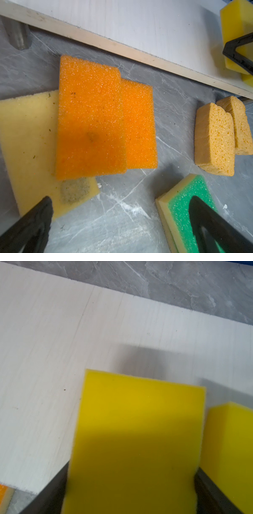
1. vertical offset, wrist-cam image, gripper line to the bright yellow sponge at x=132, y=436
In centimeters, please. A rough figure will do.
3 cm up.
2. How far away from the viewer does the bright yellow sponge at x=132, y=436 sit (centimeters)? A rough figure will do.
Around 8 cm.
